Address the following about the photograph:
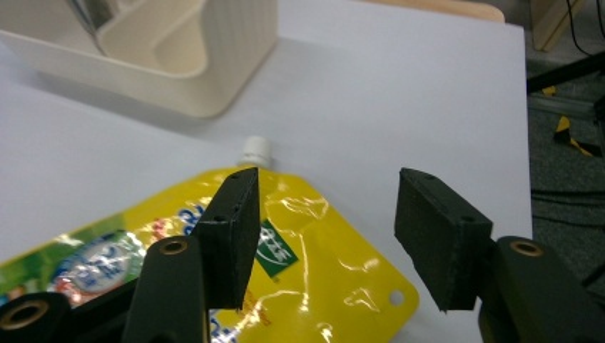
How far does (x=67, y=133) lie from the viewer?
245 millimetres

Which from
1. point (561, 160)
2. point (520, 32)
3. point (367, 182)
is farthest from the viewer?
point (561, 160)

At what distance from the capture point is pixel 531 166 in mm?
914

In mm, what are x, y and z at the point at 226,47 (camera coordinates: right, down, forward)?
(-52, -84, 211)

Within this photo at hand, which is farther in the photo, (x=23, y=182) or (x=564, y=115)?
(x=564, y=115)

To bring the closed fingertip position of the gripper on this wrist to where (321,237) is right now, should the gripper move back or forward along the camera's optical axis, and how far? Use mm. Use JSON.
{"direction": "forward", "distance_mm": 65}

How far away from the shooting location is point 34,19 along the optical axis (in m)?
0.288

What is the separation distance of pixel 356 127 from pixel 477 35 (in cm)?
17.1

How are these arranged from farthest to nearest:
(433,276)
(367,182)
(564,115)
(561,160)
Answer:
(564,115), (561,160), (367,182), (433,276)

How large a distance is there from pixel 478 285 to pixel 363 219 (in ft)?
0.395

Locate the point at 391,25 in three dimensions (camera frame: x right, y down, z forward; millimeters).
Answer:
(90, -147, 310)

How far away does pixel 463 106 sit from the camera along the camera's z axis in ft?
0.795

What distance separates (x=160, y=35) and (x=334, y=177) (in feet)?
0.643

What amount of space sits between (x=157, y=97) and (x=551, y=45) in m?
1.496

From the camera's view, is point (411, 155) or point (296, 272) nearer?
point (296, 272)

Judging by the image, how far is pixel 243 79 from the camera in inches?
9.96

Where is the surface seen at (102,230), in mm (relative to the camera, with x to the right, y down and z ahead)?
(-113, 34, 174)

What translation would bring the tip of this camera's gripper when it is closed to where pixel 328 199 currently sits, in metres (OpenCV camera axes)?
(0.009, 0.012, 0.089)

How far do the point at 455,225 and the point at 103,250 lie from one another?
0.567 ft

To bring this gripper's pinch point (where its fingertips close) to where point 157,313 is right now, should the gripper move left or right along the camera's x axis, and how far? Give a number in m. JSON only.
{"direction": "left", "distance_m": 0.032}

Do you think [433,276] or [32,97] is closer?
[433,276]

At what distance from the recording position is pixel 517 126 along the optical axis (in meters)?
0.229

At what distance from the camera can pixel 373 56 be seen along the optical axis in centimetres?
28.2

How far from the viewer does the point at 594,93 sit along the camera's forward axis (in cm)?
104.9

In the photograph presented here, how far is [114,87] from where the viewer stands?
0.810 ft

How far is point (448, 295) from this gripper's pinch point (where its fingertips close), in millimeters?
52

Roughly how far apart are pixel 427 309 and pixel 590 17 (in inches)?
61.27
